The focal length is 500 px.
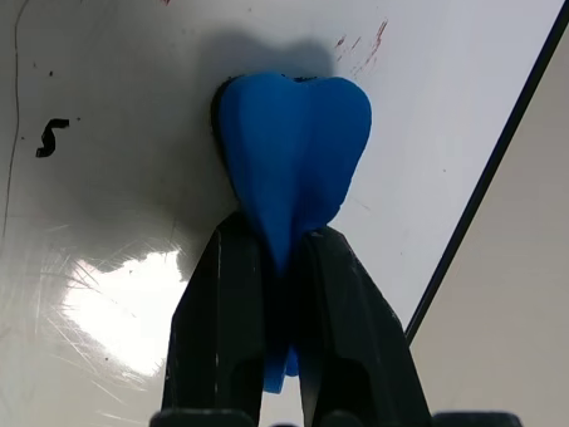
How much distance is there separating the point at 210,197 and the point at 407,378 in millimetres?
70

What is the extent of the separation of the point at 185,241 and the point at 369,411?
7.3cm

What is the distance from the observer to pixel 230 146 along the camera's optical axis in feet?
0.348

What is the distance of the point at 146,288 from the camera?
0.132 meters

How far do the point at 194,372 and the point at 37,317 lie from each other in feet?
0.208

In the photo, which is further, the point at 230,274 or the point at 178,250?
the point at 178,250

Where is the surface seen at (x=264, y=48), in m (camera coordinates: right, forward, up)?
(-0.005, 0.117, 0.040)

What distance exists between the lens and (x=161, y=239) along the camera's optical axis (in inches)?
5.01

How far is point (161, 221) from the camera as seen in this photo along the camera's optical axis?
0.125 metres

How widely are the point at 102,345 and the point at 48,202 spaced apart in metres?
0.048

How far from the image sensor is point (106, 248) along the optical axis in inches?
4.69

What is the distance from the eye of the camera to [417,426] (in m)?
0.071

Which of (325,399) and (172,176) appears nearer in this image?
(325,399)

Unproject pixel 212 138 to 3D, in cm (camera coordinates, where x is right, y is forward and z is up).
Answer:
(-1.8, 12.1, 1.9)

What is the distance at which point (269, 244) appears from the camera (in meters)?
0.108

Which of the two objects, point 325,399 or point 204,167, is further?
point 204,167

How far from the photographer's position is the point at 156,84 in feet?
0.348

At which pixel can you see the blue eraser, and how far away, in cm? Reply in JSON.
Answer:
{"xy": [293, 153], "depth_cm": 10.8}
